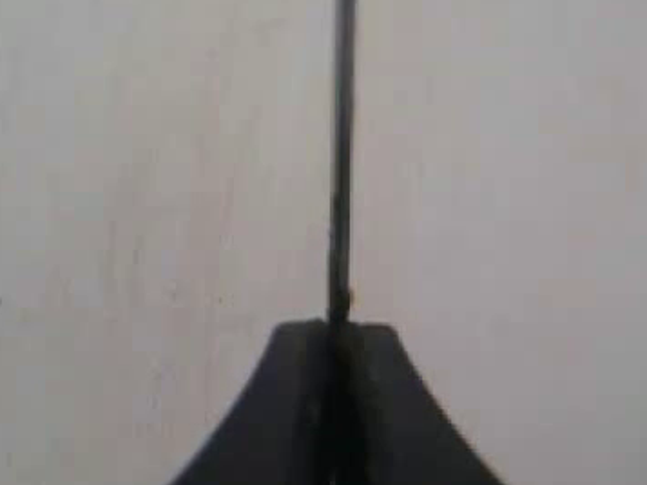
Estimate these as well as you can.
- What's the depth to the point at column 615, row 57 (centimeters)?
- Its depth is about 26.0 cm.
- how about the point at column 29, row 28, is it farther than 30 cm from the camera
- No.
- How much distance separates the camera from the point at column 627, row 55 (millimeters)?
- Close to 261 mm.
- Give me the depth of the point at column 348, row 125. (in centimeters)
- Somewhere near 24.5 cm.
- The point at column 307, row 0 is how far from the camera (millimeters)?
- Around 238 mm.
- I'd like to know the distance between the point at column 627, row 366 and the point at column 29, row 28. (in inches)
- About 7.7 in, straight-line.
